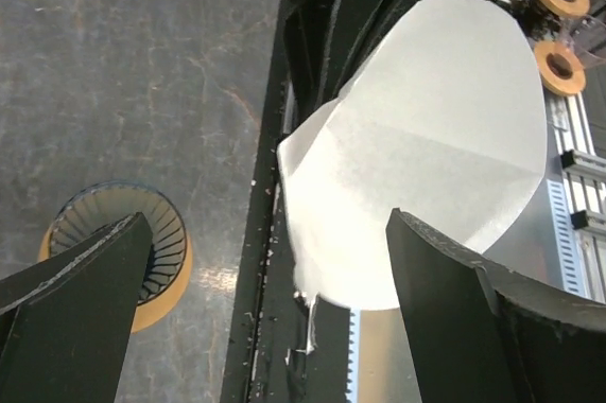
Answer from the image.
left or right to line up w/ the paper at x=426, y=141? Format: JSON
=> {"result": "right"}
What is the forward (approach-axis) distance from the jaw tips to the paper at x=426, y=141? In inches, please. Format: JSON
=> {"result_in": 0.7}
